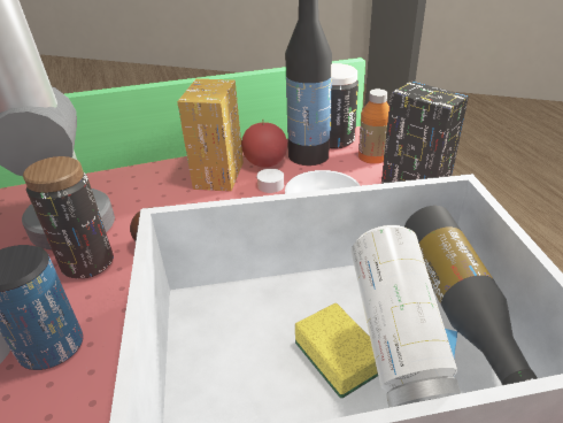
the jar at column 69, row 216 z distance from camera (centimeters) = 57.1
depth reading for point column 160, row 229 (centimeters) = 54.7
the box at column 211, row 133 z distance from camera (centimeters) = 73.2
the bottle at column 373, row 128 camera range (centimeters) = 81.0
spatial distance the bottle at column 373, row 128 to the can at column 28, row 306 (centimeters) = 57.6
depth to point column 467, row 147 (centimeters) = 271.7
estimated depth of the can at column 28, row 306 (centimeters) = 46.4
